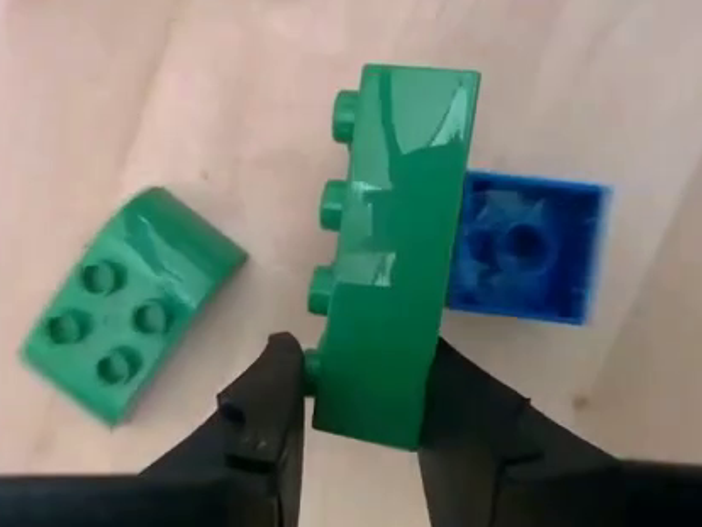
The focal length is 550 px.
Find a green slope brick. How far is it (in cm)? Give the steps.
Location: (128, 305)
Edge pixels: (62, 389), (195, 214)
Span in pixels = √((195 − 62)² + (389 − 214)²) = 220 px
Actual span ≈ 5.6 cm
Depth = focal length × actual span ÷ span in pixels = 550 × 5.6 ÷ 220 = 14.0 cm
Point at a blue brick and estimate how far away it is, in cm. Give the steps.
Location: (529, 246)
Edge pixels: (517, 315), (537, 178)
Span in pixels = √((537 − 517)² + (315 − 178)²) = 138 px
Actual span ≈ 3.0 cm
Depth = focal length × actual span ÷ span in pixels = 550 × 3.0 ÷ 138 = 12.0 cm
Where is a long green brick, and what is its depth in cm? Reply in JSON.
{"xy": [389, 253], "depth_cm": 8.9}
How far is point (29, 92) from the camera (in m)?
0.148
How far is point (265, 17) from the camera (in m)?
0.142
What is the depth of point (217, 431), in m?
0.068
